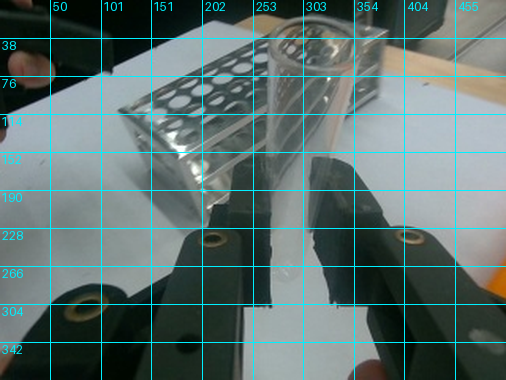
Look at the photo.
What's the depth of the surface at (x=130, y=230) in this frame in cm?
29.8
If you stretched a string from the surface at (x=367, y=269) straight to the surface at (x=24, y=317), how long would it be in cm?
27.0
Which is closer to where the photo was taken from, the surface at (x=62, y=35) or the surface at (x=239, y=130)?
surface at (x=62, y=35)
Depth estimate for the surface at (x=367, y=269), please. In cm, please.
8.2
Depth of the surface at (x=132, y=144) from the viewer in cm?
38.5
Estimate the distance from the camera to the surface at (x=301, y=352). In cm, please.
20.7
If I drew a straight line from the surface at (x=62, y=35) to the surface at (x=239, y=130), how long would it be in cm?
13.9
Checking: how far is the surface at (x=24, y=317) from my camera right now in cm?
25.4
